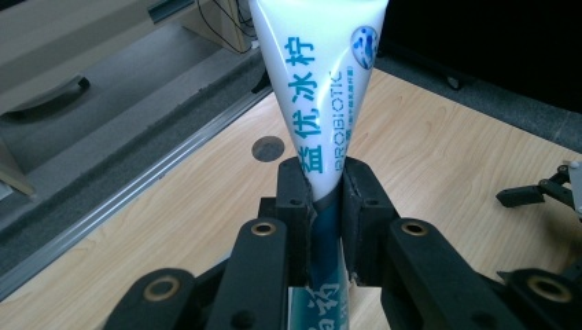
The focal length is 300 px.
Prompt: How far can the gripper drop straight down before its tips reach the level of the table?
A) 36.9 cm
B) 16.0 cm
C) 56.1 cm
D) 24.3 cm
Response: D

